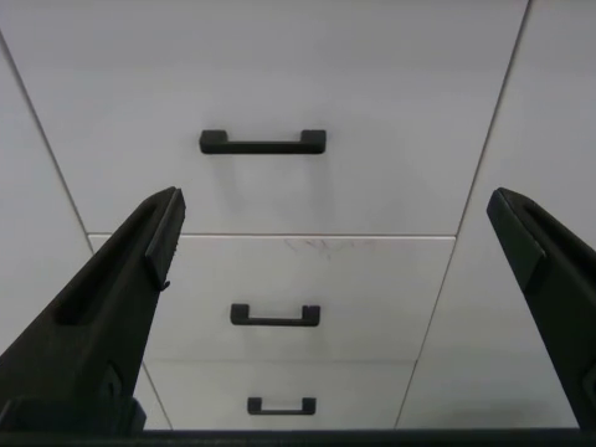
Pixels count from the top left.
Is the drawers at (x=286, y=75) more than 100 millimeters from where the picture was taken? yes
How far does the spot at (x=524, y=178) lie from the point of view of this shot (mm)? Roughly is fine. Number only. 352
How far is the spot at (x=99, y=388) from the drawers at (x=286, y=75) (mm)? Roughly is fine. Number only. 269
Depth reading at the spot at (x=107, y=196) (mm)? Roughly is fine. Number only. 373
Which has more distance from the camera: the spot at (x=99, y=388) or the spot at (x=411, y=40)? spot at (x=411, y=40)
